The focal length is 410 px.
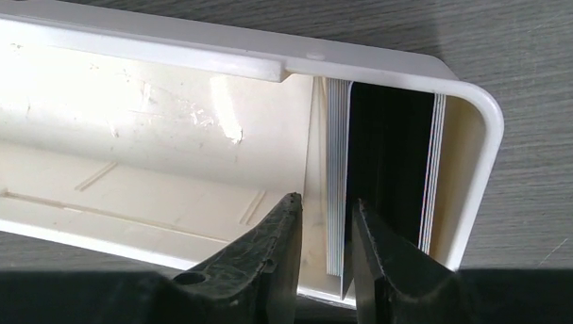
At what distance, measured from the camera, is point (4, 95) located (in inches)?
9.35

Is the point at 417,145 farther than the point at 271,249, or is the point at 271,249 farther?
the point at 417,145

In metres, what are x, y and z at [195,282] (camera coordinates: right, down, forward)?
(-0.016, 0.021, 0.075)

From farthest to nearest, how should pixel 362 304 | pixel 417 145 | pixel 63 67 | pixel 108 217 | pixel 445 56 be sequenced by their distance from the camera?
1. pixel 63 67
2. pixel 108 217
3. pixel 445 56
4. pixel 417 145
5. pixel 362 304

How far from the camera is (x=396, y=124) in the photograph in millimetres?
132

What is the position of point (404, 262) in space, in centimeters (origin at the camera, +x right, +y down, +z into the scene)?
(2.5, 2.1, 8.2)

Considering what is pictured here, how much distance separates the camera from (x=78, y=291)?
36 mm

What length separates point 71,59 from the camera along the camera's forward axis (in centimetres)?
21.5

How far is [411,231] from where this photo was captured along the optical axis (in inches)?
5.39

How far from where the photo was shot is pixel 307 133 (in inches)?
7.66

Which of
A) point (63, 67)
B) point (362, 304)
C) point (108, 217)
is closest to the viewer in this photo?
point (362, 304)

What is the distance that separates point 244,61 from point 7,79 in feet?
0.57

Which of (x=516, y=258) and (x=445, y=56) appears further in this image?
(x=516, y=258)

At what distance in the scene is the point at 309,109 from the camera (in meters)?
0.19

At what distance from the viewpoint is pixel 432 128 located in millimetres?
123

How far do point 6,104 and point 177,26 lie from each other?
0.13 meters

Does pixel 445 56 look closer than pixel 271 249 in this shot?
No

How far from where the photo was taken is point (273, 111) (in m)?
0.20

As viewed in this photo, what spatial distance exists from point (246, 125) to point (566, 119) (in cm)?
14.6

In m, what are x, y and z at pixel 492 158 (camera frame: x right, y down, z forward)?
(0.059, -0.001, 0.112)

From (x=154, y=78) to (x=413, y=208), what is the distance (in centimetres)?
14.1

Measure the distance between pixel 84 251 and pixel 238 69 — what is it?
0.22 m

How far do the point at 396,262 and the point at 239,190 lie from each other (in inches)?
5.60
